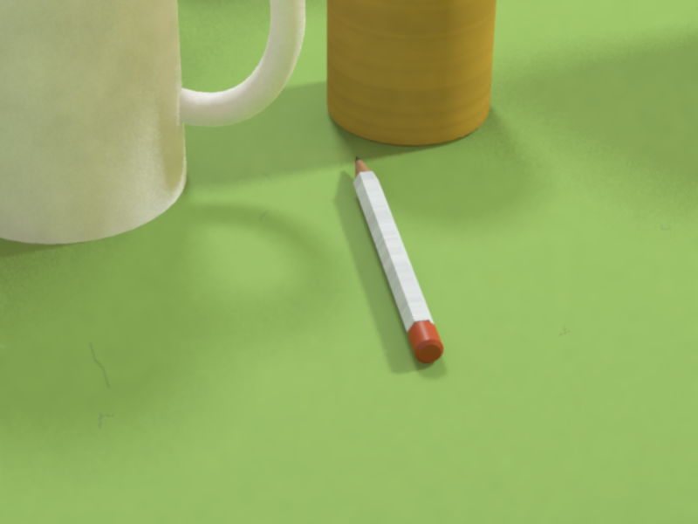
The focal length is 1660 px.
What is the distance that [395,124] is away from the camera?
1.692ft

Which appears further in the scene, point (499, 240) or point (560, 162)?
point (560, 162)

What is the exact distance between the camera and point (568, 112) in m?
0.54

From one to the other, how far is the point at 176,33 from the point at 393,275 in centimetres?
9.5

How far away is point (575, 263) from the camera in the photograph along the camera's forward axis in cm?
46.8

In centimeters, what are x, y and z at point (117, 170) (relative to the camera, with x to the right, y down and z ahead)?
(-6.5, -2.6, 46.7)

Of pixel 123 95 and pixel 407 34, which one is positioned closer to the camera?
pixel 123 95

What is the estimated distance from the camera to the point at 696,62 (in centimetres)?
57.1

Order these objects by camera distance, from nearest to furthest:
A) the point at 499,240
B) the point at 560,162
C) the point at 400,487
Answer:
the point at 400,487
the point at 499,240
the point at 560,162

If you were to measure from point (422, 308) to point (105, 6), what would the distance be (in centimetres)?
11.6

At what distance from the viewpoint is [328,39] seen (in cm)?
52.2

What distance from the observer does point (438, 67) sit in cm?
50.5

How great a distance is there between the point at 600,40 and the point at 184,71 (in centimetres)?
14.7

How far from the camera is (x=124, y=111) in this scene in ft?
1.51

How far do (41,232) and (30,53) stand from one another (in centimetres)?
5.7

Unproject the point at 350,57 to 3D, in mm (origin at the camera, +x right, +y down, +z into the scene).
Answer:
(0, -63, 511)

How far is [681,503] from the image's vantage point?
0.39 meters

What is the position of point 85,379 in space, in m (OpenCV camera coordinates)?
(-0.067, 0.030, 0.422)

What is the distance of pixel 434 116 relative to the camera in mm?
515

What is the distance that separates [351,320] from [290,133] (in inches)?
4.06

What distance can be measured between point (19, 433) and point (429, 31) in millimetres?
179

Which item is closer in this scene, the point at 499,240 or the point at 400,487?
the point at 400,487

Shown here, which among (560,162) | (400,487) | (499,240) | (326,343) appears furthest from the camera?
(560,162)
